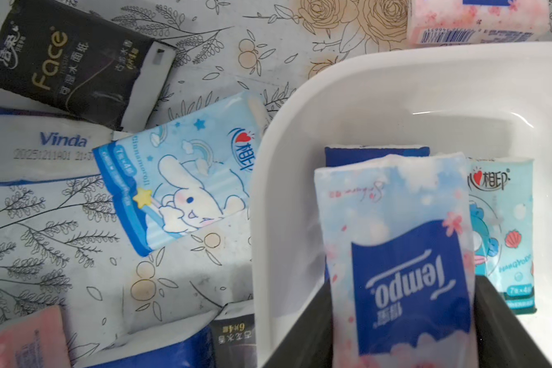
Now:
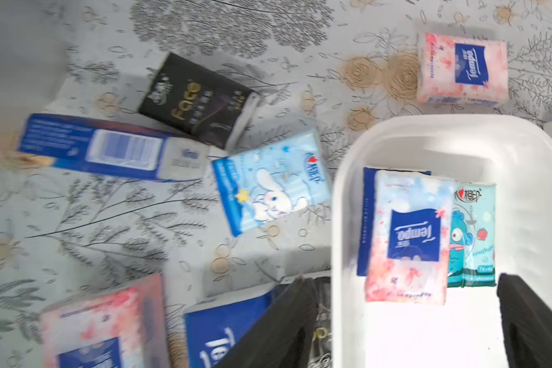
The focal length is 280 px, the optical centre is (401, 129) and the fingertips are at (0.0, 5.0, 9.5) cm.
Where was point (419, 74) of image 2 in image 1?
[409, 0]
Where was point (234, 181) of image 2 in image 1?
[129, 177]
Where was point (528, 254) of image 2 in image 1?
out of view
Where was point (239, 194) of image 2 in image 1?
[139, 195]
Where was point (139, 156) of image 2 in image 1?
out of view
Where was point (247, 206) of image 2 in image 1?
[152, 213]
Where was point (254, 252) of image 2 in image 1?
[189, 270]
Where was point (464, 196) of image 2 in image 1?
[483, 182]
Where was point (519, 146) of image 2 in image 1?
out of view
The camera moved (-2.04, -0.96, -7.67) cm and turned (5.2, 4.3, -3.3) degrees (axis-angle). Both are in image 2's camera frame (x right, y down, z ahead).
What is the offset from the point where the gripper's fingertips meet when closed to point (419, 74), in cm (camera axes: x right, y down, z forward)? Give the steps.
In image 1: (409, 0)
Lens distortion: small
Corrected for the turn = (409, 0) rotated by (-5.2, -4.3, 3.3) degrees = (394, 30)
Shift in y = 30 − 74 = -44 px
Pixels from centre = 30 − 129 = -99 px
Depth = (focal length × move down − pixels from centre × move ahead) ÷ shift = (280 × (-0.96) − (-99) × (-7.67)) ÷ (-44) = (-268.8 − 759.33) ÷ (-44) = -1028.13 ÷ (-44) = 23.4 cm
Right of the camera ≈ 1.6 cm
Down from the camera ≈ -4.3 cm
Offset = (right, down, depth) − fingertips = (1.6, -4.3, 23.4) − (0.0, 5.0, 9.5) = (1.6, -9.3, 13.9) cm
Would the fingertips close on that exact spot? no
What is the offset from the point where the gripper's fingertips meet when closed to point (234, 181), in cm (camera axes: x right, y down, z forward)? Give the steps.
In image 1: (129, 177)
Lens distortion: small
Corrected for the turn = (129, 177) rotated by (-5.2, -4.3, 3.3) degrees = (76, 191)
Shift in x = 76 − 234 = -158 px
Pixels from centre = 76 − 401 = -325 px
Depth = (focal length × move right − pixels from centre × move ahead) ÷ shift = (280 × (-2.04) − (-325) × (-7.67)) ÷ (-158) = (-571.2 − 2492.75) ÷ (-158) = -3063.95 ÷ (-158) = 19.4 cm
Right of the camera ≈ -11.6 cm
Down from the camera ≈ 3.4 cm
Offset = (right, down, depth) − fingertips = (-11.6, 3.4, 19.4) − (0.0, 5.0, 9.5) = (-11.6, -1.6, 9.9) cm
Would the fingertips close on that exact spot? no
